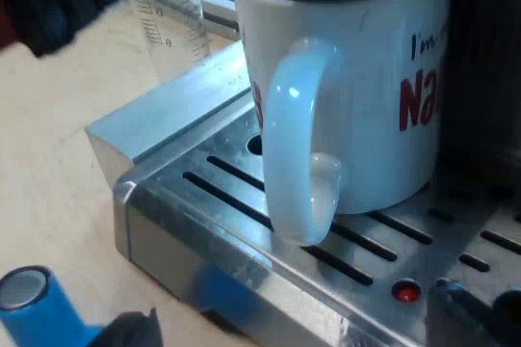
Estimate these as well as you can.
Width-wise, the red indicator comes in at 1.1 centimetres.
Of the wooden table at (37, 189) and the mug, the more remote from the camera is the wooden table.
